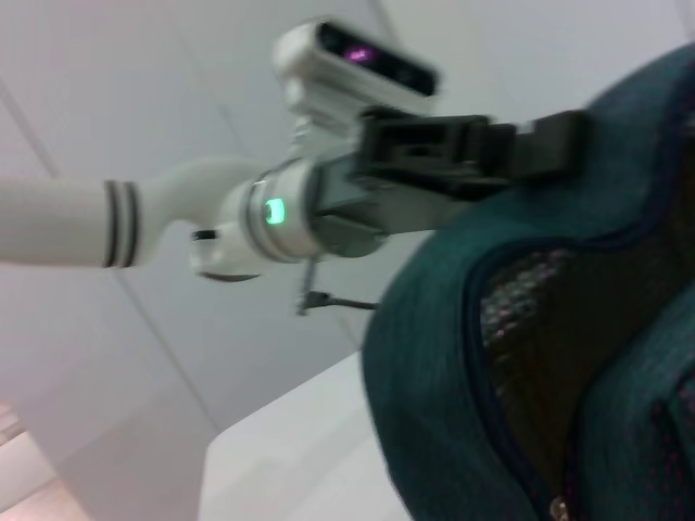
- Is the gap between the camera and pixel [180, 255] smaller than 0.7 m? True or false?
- False
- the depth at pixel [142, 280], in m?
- 1.545 m
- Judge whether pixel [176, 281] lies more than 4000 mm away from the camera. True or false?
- False
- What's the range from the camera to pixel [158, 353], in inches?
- 62.0 in
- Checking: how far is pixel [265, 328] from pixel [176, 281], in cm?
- 24.2 cm
